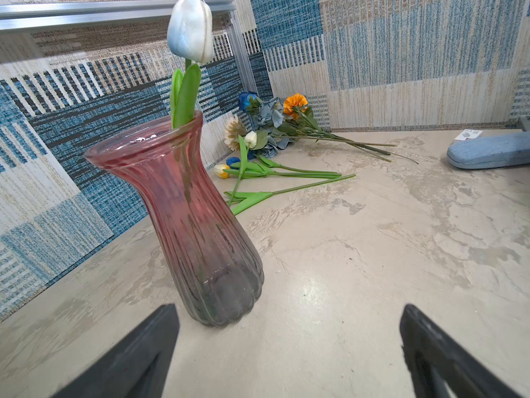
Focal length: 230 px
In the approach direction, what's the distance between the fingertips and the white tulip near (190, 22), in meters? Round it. 0.12 meters
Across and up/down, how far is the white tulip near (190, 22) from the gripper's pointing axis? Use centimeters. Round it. Left: 6 centimeters; up: 11 centimeters
